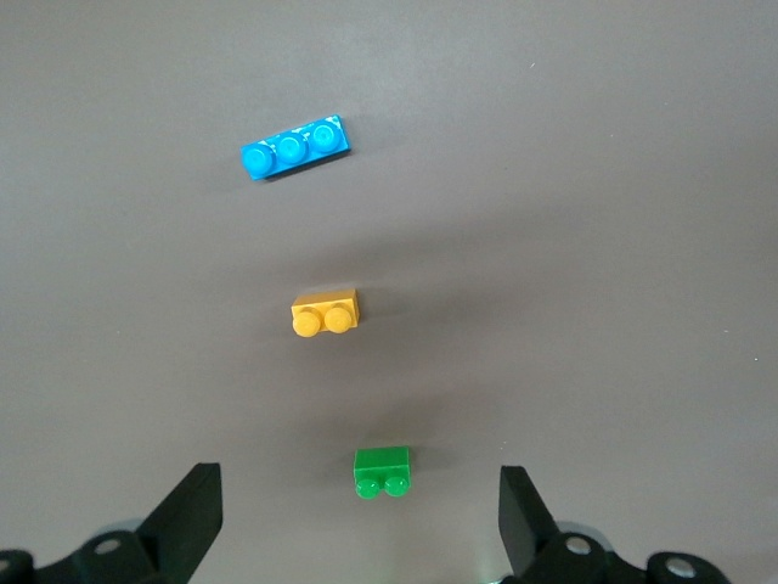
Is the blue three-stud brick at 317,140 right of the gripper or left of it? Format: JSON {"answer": "left"}
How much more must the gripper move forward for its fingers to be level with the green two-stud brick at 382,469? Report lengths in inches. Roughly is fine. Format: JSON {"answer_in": 14}
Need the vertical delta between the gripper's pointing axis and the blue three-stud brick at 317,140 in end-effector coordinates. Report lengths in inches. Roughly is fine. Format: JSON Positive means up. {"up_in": 7}
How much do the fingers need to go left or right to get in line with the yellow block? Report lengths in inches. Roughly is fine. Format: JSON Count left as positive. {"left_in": 2}
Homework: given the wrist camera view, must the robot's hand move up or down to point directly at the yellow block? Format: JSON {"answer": "up"}
